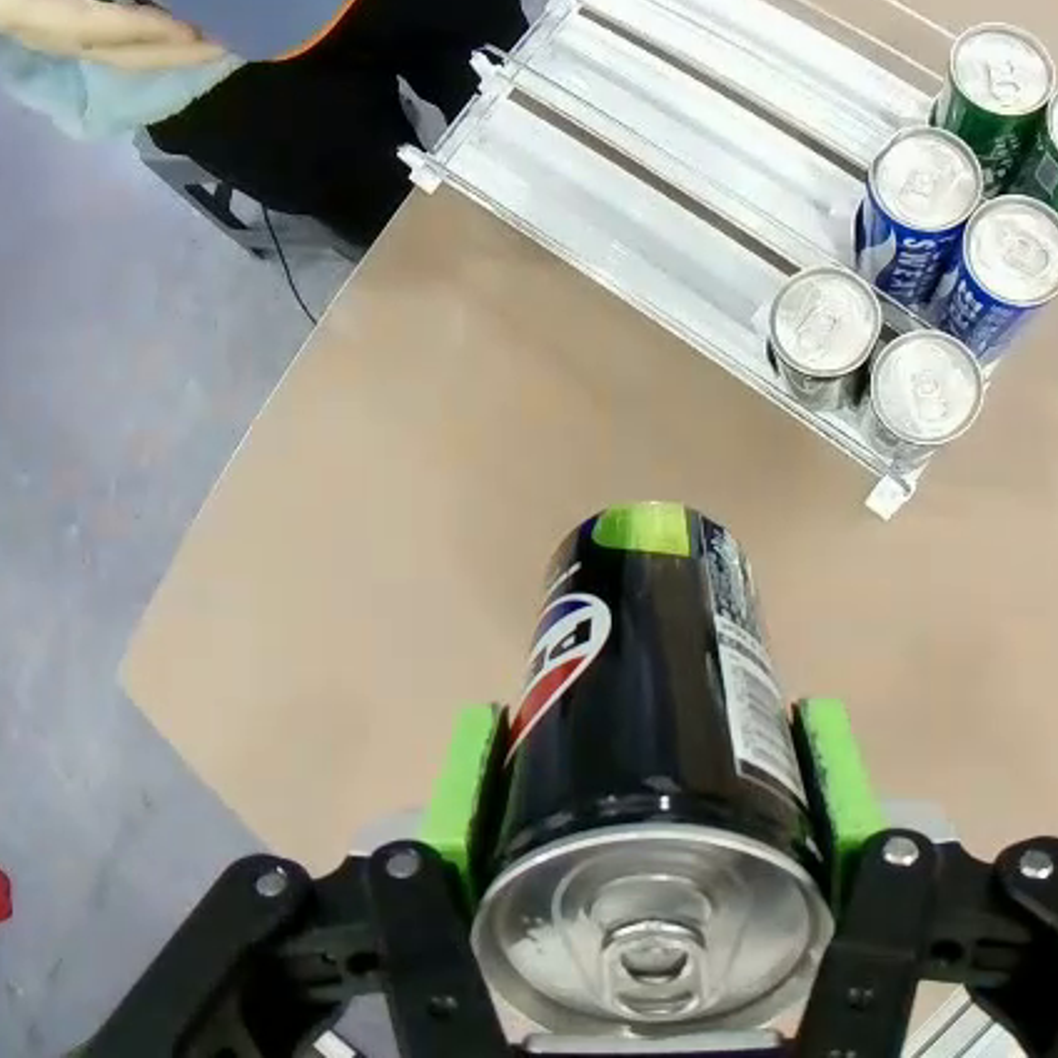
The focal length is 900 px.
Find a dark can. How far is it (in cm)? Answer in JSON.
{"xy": [655, 897], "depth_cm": 10.6}
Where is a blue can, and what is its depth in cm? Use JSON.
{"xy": [926, 178], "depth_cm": 38.0}
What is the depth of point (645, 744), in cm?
11.9
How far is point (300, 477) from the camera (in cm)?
57.1
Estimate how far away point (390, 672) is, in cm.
55.0
